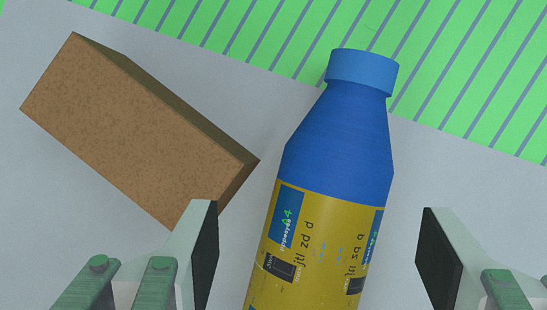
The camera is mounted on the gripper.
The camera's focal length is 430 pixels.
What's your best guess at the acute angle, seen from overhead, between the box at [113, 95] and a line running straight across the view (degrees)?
37
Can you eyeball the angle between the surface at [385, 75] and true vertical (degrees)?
53
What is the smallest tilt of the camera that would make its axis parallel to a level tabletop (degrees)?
84
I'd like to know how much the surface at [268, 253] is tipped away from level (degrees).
51
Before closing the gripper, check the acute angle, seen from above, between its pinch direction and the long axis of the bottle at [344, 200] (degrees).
77
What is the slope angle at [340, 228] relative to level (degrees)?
14
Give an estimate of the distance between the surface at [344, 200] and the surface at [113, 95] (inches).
4
